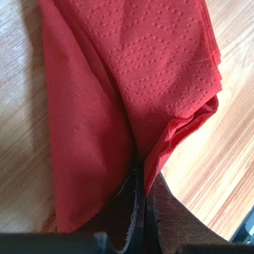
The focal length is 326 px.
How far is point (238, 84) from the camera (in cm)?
19.7
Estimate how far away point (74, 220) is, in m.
0.115
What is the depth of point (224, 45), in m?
0.168
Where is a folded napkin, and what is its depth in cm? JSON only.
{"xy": [123, 63], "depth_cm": 9.4}
